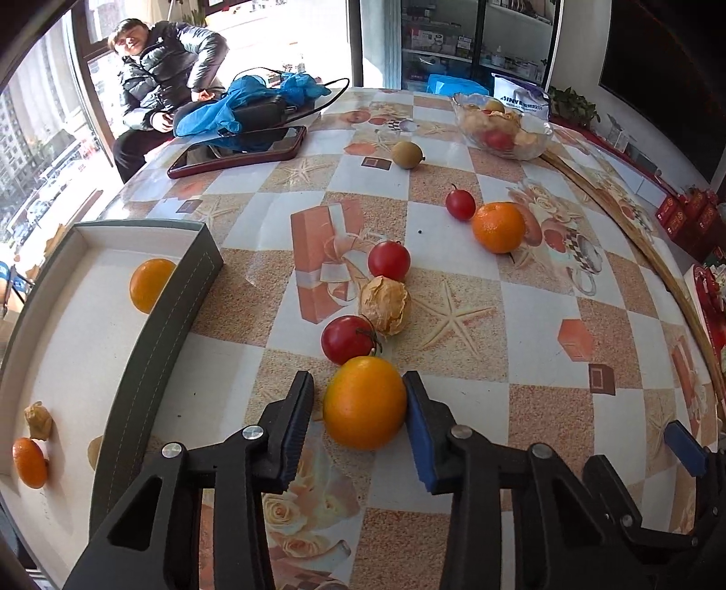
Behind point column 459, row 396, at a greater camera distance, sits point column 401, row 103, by 20.8cm.
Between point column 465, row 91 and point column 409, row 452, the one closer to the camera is point column 409, row 452.
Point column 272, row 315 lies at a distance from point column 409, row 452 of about 9.8cm.
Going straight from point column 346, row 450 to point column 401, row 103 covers 43.5cm.
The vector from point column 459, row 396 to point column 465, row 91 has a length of 136.4cm.
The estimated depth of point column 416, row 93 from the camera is 36.9cm.
